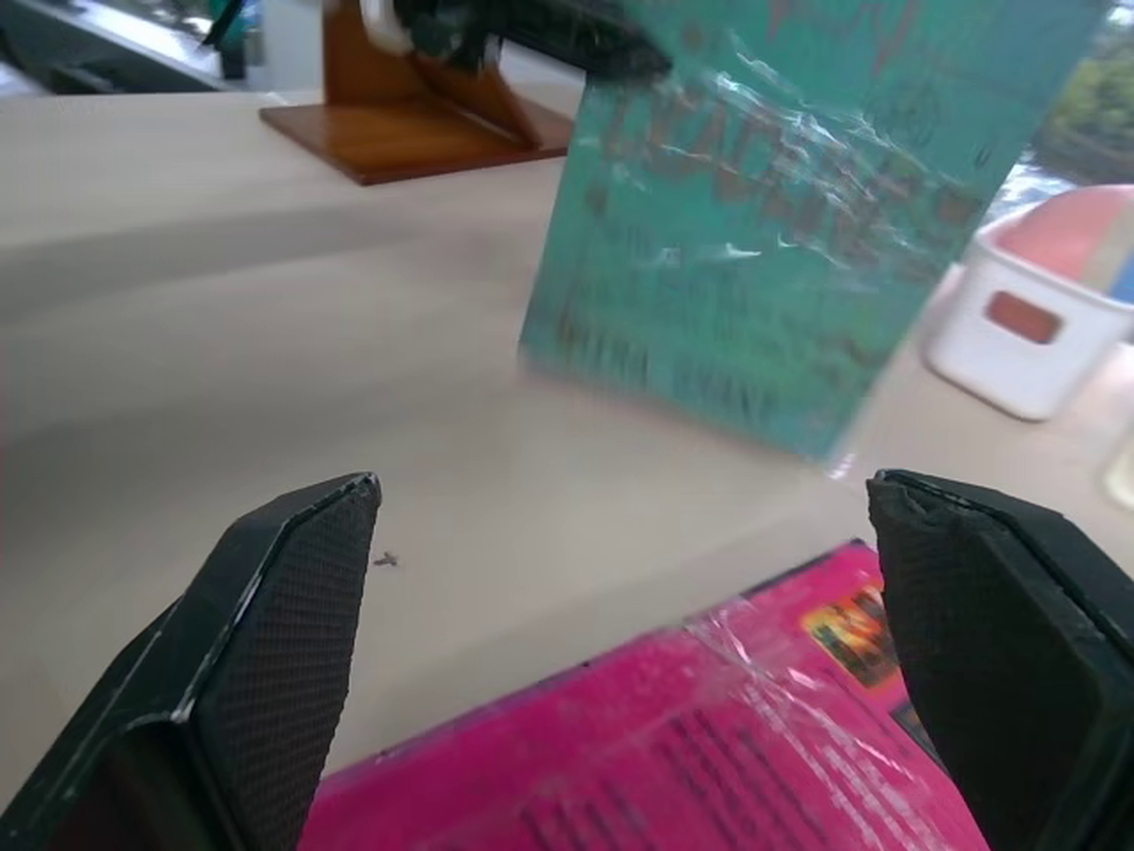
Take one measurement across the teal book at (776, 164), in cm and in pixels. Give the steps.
Actual size: about 15.2 cm
Edge pixels: (584, 94), (970, 235)
Size in the image = sqrt((970 - 584)^2 + (235 - 94)^2) = 411 px
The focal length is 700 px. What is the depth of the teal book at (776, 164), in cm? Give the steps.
Distance = focal length * actual size / size in the image = 700 * 15.2 / 411 = 25.9 cm
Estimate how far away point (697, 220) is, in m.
0.275
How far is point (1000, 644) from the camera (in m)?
0.070
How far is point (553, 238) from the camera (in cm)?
29.2
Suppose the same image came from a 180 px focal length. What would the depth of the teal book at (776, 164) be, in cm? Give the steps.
Distance = focal length * actual size / size in the image = 180 * 15.2 / 411 = 6.7 cm
